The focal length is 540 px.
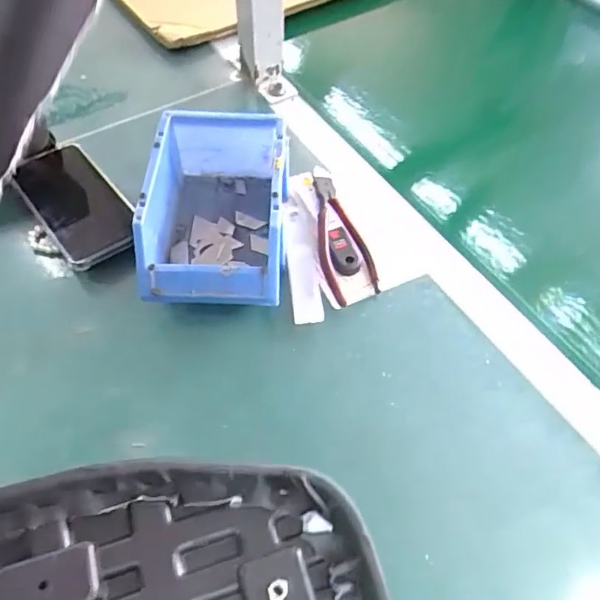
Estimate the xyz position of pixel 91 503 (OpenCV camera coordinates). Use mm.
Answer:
(-117, 115, 303)

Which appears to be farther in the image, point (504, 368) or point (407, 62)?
point (407, 62)

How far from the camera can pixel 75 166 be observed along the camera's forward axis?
1.972ft

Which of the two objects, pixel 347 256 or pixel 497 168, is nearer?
pixel 347 256

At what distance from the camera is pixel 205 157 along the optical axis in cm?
55.3

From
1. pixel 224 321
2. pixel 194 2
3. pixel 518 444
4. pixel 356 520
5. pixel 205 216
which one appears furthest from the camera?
pixel 194 2

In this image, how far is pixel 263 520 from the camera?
0.304m

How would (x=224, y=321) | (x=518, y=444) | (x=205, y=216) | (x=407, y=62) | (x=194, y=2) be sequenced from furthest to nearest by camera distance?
(x=407, y=62) → (x=194, y=2) → (x=205, y=216) → (x=224, y=321) → (x=518, y=444)

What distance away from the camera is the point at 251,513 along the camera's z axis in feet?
1.003

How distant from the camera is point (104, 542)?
0.971 ft

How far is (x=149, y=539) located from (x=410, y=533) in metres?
0.181

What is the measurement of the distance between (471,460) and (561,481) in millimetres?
67

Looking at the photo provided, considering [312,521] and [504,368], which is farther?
[504,368]

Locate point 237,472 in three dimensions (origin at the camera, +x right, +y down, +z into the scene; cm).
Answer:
(-3.6, 10.0, 31.0)

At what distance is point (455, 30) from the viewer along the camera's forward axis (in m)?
1.177

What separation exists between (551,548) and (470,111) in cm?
134.6

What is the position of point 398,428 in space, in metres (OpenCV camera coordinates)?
(0.076, 0.100, 0.417)

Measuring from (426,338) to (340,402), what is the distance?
0.096m

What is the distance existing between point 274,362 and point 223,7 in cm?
53.1

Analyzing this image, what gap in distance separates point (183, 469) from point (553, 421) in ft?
0.959

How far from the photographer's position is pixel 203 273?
44.7cm

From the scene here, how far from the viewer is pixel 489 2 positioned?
117.0cm

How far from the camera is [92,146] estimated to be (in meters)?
0.622
